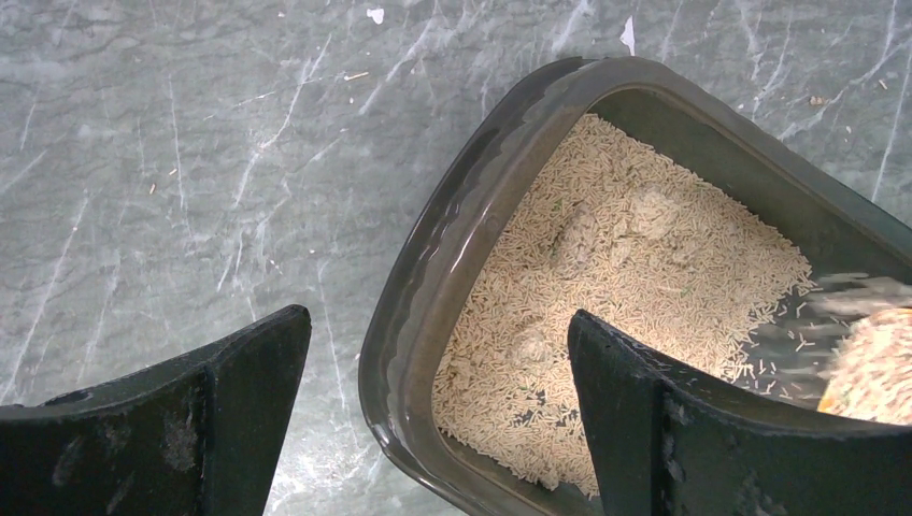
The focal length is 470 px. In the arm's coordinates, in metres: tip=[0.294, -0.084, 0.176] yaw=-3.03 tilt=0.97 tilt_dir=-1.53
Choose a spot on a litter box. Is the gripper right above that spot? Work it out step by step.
Litter box: at (853, 241)
Spot straight below the gripper: (429, 310)
Gap right in the picture: about 0.247 m
Gap up in the picture: about 0.040 m
Picture right, in the arm's axes = (cos(yaw), sin(yaw)) = (cos(-3.03), sin(-3.03)) = (-0.994, -0.111)
Picture up, in the arm's axes = (-sin(yaw), cos(yaw)) = (0.111, -0.994)
Move = gap right * picture right + gap up * picture up = 0.247 * (-0.994, -0.111) + 0.040 * (0.111, -0.994) = (-0.241, -0.067) m
Target = tip + move = (0.294, -0.084) + (-0.241, -0.067) = (0.053, -0.151) m
Distance to move = sqrt((-0.241)^2 + (-0.067)^2) = 0.250 m
Lined up (within 0.02 m)? 0.250 >= 0.02, so no
